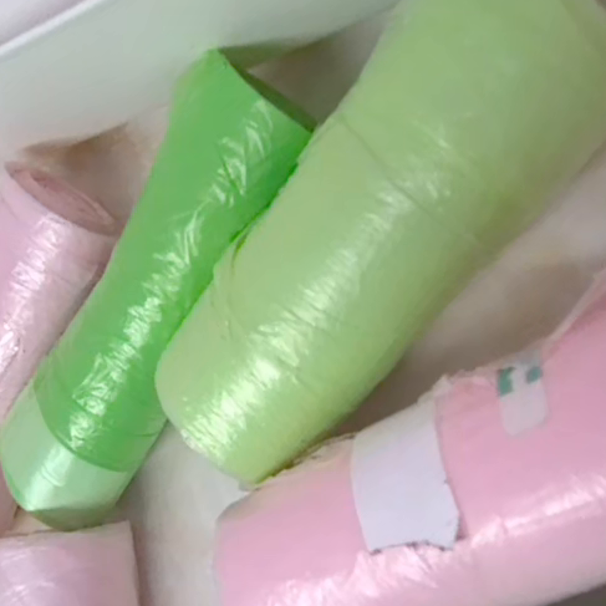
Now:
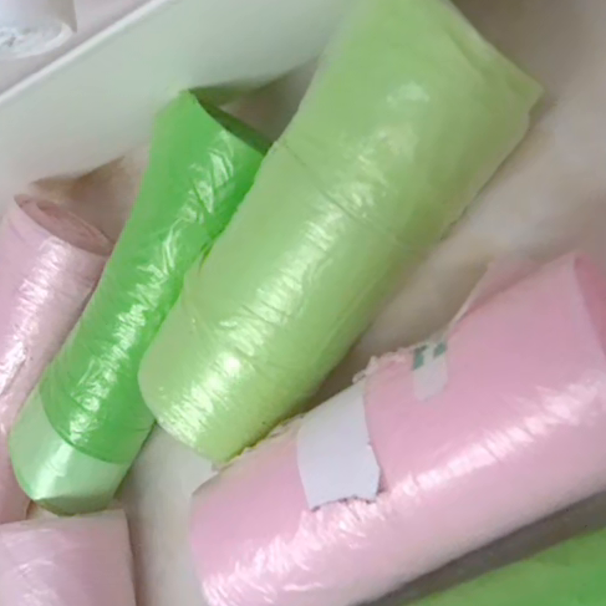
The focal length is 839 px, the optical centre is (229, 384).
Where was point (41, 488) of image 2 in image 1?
[35, 497]
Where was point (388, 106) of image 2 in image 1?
[478, 81]
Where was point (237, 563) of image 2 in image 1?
[274, 603]
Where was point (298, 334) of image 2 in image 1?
[350, 342]
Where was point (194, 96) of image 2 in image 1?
[224, 57]
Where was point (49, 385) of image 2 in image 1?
[45, 382]
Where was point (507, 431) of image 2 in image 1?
out of view
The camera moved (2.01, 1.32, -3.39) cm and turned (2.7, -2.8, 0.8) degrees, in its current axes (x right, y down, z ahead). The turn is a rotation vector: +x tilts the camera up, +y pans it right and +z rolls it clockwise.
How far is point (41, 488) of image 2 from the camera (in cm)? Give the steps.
In image 1: (35, 497)
Lens distortion: small, but non-square pixels can throw off triangulation
Depth by eye: about 31.2 cm
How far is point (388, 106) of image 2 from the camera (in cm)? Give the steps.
In image 1: (478, 81)
Lens distortion: small, but non-square pixels can throw off triangulation
Depth by eye: about 21.1 cm
